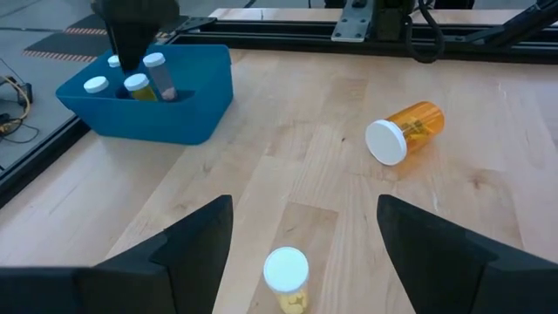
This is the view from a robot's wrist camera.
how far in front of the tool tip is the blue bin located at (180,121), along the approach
0.204 m

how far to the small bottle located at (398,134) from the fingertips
0.174 m

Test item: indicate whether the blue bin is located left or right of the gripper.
left

